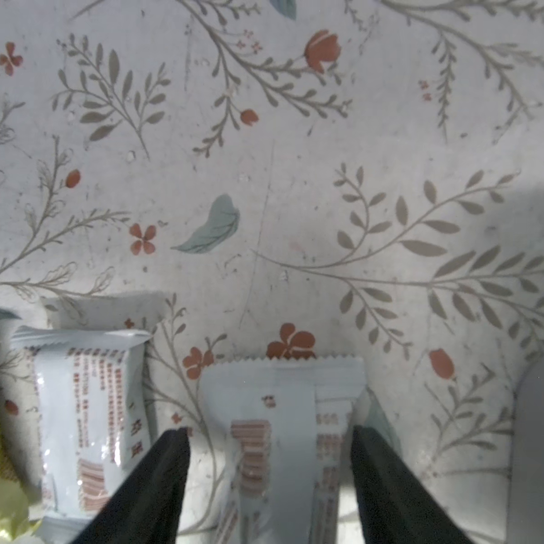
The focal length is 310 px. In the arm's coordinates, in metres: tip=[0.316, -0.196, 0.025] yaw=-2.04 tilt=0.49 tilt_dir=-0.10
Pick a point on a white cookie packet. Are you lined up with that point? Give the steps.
White cookie packet: at (269, 391)
Spot straight below the gripper: (265, 444)
Error right in the image ≈ 0.001 m
Error up in the image ≈ 0.014 m
Image right, in the arm's axes = (cos(yaw), sin(yaw)) = (cos(-2.04), sin(-2.04)) = (-0.452, -0.892)
Image up, in the arm's axes = (-sin(yaw), cos(yaw)) = (0.892, -0.452)
Move = error right × image right + error up × image up = 0.001 × (-0.452, -0.892) + 0.014 × (0.892, -0.452) = (0.012, -0.007) m
Target = tip + move = (0.316, -0.196) + (0.012, -0.007) = (0.328, -0.203) m
Length of the move = √(0.012² + (-0.007)²) = 0.014 m
Lined up (within 0.02 m)? 0.014 < 0.02, so yes
